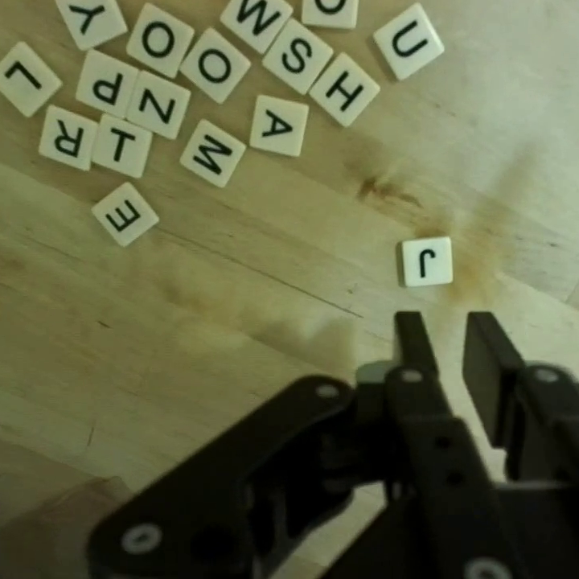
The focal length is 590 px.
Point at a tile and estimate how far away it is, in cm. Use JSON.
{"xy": [22, 77], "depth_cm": 20.9}
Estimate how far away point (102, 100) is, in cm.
21.1
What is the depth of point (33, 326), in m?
0.244
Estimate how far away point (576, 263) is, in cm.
23.2
